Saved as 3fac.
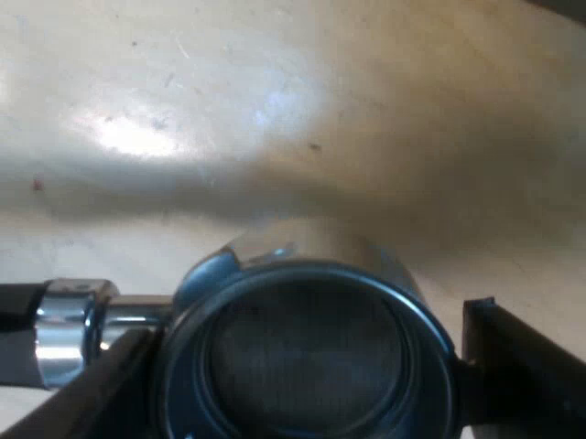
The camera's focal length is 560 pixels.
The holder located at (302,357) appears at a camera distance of thirteen centimetres.
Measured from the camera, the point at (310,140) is nineteen centimetres away.
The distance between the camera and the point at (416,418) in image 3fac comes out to twelve centimetres.
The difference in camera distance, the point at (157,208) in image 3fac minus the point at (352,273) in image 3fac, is eleven centimetres.
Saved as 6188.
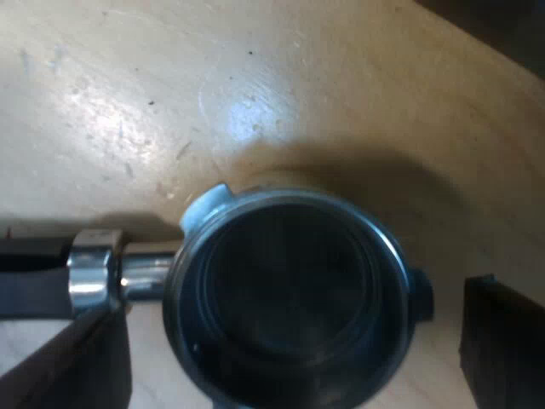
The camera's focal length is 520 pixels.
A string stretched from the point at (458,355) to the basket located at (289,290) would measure seven centimetres.
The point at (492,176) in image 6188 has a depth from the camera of fifteen centimetres.
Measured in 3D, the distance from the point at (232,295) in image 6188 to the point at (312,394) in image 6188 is three centimetres.
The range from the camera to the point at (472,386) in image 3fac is eleven centimetres.
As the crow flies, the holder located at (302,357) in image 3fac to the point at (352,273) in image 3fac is three centimetres.
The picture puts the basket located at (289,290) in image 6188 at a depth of thirteen centimetres.
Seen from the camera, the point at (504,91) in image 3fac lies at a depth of eighteen centimetres.
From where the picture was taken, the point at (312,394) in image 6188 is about twelve centimetres away.
